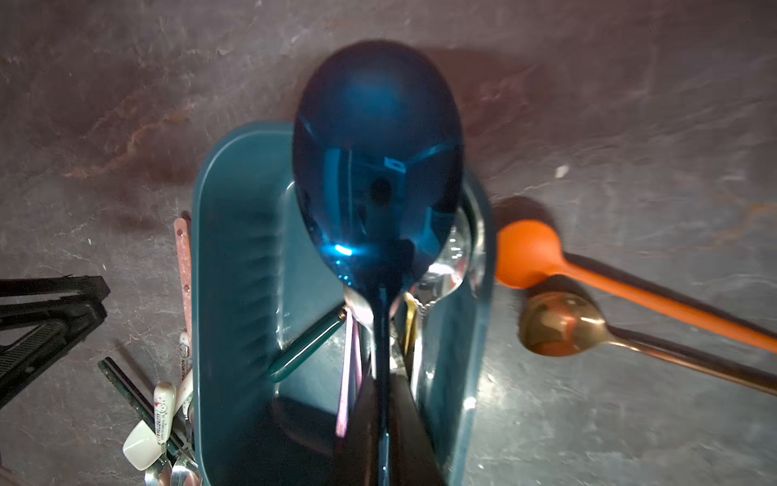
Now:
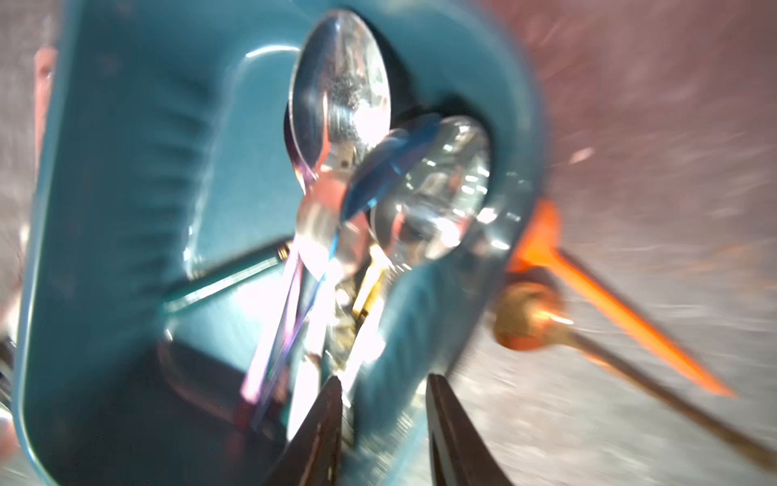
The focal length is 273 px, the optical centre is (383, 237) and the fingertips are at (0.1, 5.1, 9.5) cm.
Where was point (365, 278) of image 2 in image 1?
[407, 320]
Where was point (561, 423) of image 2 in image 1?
[635, 422]
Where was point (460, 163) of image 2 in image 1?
[442, 231]
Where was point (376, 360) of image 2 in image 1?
[431, 384]
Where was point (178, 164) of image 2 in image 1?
[263, 268]
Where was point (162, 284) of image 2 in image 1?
[267, 354]
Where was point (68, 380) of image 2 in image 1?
[224, 432]
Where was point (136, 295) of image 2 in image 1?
[251, 366]
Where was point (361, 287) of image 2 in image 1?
[405, 328]
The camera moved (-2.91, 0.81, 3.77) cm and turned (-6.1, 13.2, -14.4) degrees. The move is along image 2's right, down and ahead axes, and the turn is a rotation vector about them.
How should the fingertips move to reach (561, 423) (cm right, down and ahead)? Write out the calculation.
In image 1: (635, 422)
Lens distortion: small
Corrected for the turn = (635, 422) rotated by (6.1, -13.2, 14.4) degrees = (489, 399)
Disparity in x = 489 - 561 = -72 px
Pixels from centre = 489 - 383 = 106 px
Depth = (focal length * move right - pixels from centre * move ahead) / disparity = (273 * (-2.91) - 106 * 3.77) / (-72) = (-794.43 - 399.62) / (-72) = -1194.05 / (-72) = 16.6 cm
Right of the camera ≈ 10.9 cm
Down from the camera ≈ 10.6 cm
From the fingertips = (right, down, depth) - fingertips = (10.9, 10.6, 16.6) - (0.1, 5.1, 9.5) = (10.8, 5.5, 7.1) cm
Between the fingers? no
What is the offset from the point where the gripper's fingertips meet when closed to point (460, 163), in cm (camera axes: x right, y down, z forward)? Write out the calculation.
In image 1: (442, 231)
Lens distortion: small
Corrected for the turn = (442, 231) rotated by (6.1, -13.2, 14.4) degrees = (382, 209)
Disparity in x = 382 - 460 = -78 px
Pixels from centre = 382 - 383 = -1 px
Depth = (focal length * move right - pixels from centre * move ahead) / disparity = (273 * (-2.91) - (-1) * 3.77) / (-78) = (-794.43 - (-3.77)) / (-78) = -790.66 / (-78) = 10.1 cm
Right of the camera = (x - centre x) * depth / focal length = (460 - 383) * 10.1 / 273 = 2.8 cm
Down from the camera = (y - centre y) * depth / focal length = (163 - 237) * 10.1 / 273 = -2.7 cm
From the fingertips = (right, down, depth) - fingertips = (2.8, -2.7, 10.1) - (0.1, 5.1, 9.5) = (2.7, -7.8, 0.6) cm
Between the fingers? no
